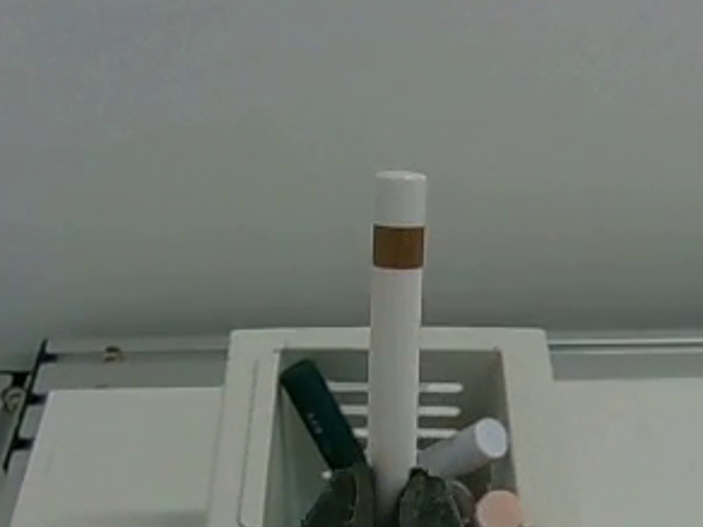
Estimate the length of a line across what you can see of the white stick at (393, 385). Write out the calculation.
Physical size ~ 5.0 cm
Endpoints: (389, 509), (400, 172)
Apparent size = sqrt((400 - 389)**2 + (509 - 172)**2) = 337 px
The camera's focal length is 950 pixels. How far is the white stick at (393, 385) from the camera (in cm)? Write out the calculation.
Depth = focal length * physical size / apparent size = 950 * 5.0 / 337 = 14.1 cm
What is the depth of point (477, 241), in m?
0.507
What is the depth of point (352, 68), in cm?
43.7
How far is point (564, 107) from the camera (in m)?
0.455
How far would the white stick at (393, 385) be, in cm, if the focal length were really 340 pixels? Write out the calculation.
Depth = focal length * physical size / apparent size = 340 * 5.0 / 337 = 5.0 cm
